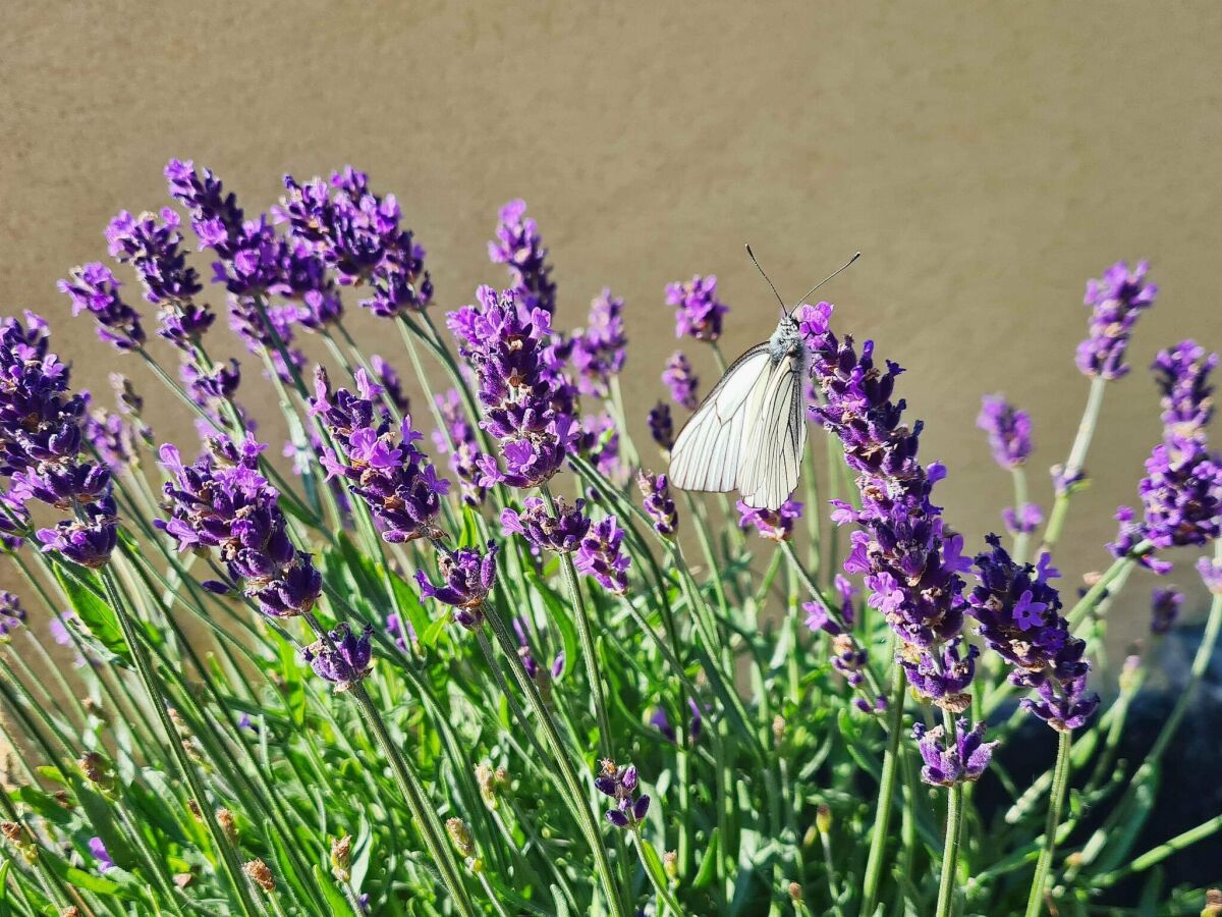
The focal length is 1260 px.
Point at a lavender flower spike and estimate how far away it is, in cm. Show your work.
Position in the image: (1113, 318)
Edge pixels: (1094, 375), (1137, 262)
Span in pixels = √((1137 - 1094)² + (375 - 262)²) = 121 px
Physical span ≈ 2.9 cm
Depth = focal length · physical span / span in pixels = 1260 · 2.9 / 121 = 30.2 cm
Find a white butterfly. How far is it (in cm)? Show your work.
Position in the image: (751, 422)
Edge pixels: (719, 490), (857, 253)
Span in pixels = √((857 - 719)² + (490 - 253)²) = 274 px
Physical span ≈ 5.7 cm
Depth = focal length · physical span / span in pixels = 1260 · 5.7 / 274 = 26.2 cm
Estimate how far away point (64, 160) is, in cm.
41.5
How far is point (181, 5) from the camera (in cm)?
40.7
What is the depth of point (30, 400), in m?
0.23
